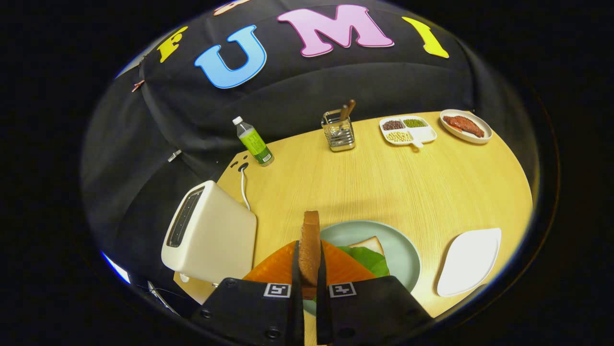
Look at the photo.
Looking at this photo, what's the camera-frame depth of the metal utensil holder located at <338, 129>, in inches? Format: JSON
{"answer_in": 15.6}
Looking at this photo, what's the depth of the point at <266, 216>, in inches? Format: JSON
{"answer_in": 14.2}
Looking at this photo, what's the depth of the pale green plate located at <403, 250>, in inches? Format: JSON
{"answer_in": 7.4}
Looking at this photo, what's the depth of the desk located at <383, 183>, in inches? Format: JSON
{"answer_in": 12.2}
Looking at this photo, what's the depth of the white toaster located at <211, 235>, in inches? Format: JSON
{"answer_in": 7.7}
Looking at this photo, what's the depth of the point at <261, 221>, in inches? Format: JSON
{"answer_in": 14.0}
